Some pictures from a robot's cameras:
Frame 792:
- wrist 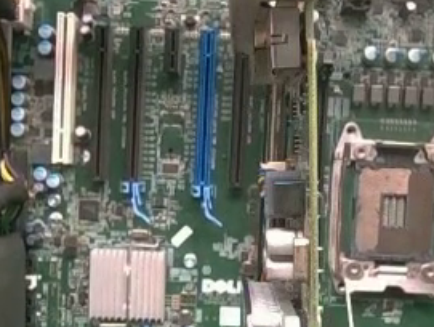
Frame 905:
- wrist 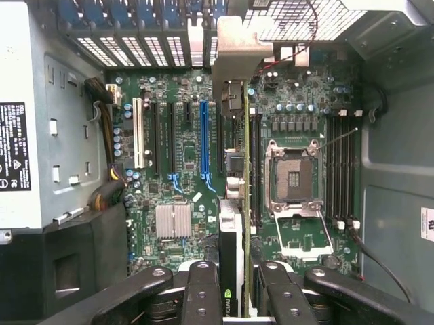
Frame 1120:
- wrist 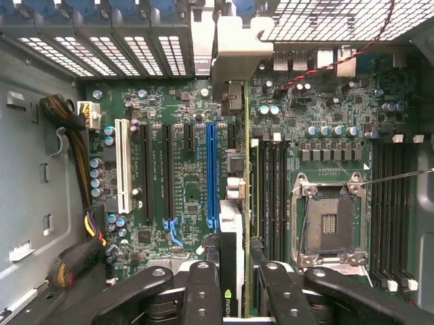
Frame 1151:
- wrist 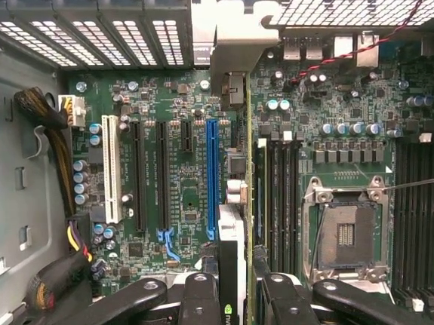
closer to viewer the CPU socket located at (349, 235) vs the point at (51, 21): The point at (51, 21).
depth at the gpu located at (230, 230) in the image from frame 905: 5 inches.
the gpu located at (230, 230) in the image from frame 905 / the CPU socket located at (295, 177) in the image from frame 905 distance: 10 inches.
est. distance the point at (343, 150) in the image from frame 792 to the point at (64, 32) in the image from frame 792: 7 inches.
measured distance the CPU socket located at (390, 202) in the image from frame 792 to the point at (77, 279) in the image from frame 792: 8 inches.
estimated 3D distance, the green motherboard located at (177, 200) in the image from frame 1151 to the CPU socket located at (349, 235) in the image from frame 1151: 6 inches.
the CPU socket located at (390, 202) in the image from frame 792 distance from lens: 15 inches.
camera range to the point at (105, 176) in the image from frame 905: 13 inches.
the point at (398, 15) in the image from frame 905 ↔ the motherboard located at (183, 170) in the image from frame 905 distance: 10 inches.
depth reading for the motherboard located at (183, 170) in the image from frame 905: 14 inches.
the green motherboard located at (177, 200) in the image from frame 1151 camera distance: 10 inches.
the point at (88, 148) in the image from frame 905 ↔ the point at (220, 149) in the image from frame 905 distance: 6 inches.
